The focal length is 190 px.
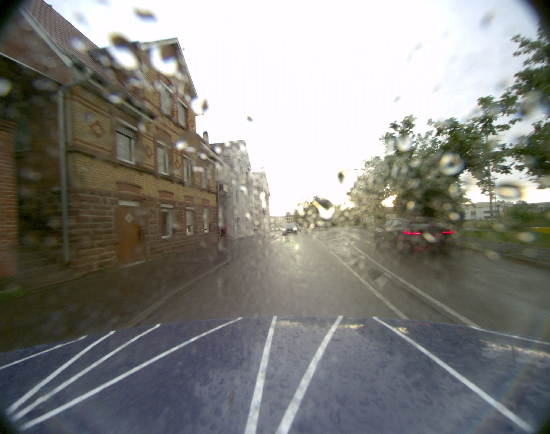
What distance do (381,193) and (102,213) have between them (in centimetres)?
2880

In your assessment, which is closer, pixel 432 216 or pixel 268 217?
pixel 432 216

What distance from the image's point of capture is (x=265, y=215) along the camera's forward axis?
97.7 feet

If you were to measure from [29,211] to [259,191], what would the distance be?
2574 centimetres

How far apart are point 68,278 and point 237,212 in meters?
13.6

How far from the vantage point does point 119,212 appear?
670cm

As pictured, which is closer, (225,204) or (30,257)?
(30,257)

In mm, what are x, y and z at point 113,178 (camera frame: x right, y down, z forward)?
(-5359, -1268, 6467)

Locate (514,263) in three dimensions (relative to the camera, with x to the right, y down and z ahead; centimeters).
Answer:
(736, 143, 594)

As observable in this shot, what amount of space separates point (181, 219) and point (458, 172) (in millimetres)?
15019

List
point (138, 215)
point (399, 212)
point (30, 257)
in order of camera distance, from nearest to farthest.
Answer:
point (30, 257) < point (138, 215) < point (399, 212)

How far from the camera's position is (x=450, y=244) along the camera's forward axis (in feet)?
19.9

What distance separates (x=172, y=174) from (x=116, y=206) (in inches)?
130

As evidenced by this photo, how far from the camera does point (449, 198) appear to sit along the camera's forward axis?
38.4 feet

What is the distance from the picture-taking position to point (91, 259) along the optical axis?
565 cm

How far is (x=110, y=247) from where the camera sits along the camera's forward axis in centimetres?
620

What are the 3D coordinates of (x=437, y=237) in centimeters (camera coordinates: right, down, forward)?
(521, 66, 621)

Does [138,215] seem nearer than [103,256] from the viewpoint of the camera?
No

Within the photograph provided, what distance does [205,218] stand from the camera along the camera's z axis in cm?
1278

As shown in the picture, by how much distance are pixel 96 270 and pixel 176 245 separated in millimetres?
3668

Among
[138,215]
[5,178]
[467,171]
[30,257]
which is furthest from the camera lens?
[467,171]

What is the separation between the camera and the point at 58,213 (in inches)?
202

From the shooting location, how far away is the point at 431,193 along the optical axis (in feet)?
37.5
